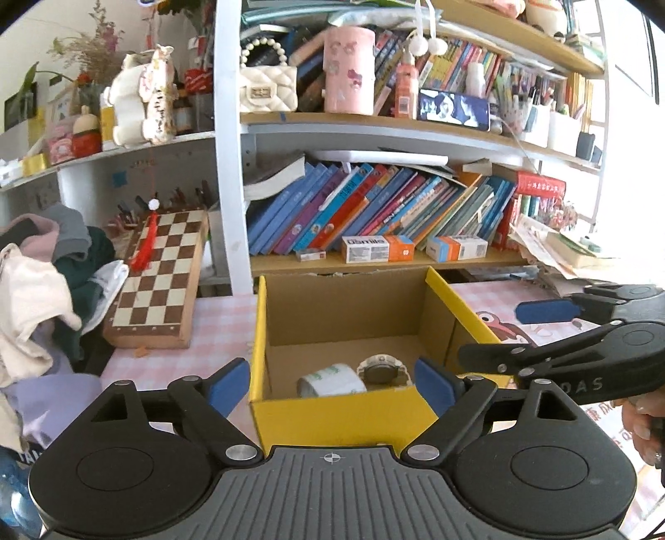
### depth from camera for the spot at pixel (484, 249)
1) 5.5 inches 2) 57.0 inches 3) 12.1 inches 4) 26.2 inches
4

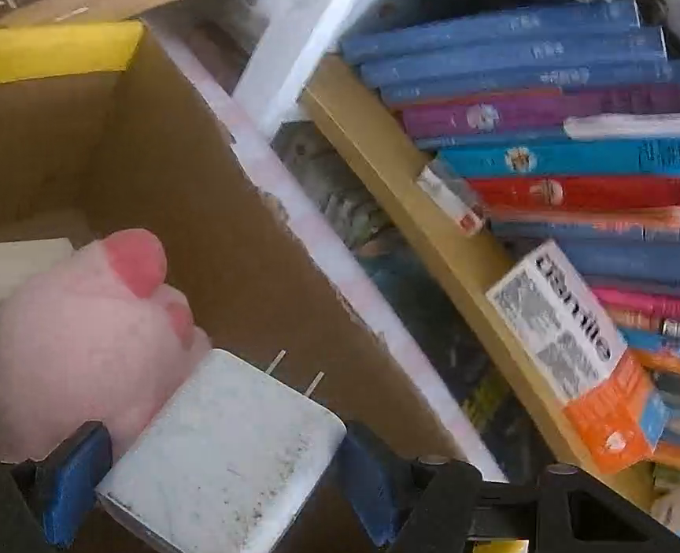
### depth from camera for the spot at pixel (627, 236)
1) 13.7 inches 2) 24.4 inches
1

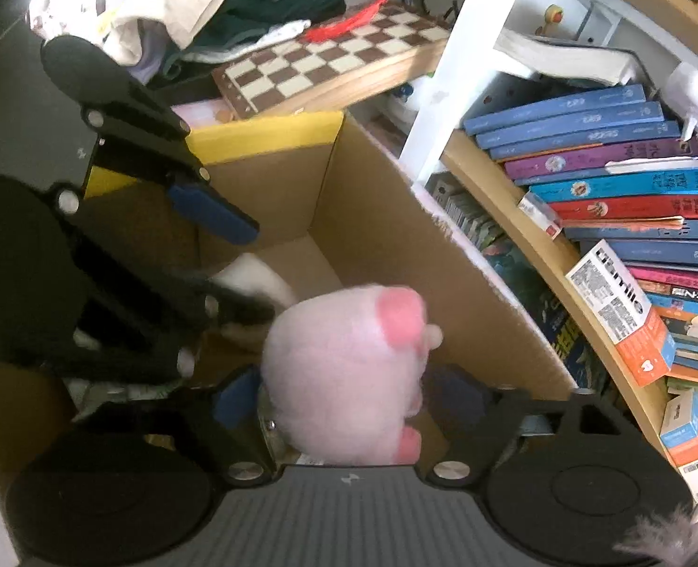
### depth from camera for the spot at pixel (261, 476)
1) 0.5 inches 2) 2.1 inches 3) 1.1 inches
2

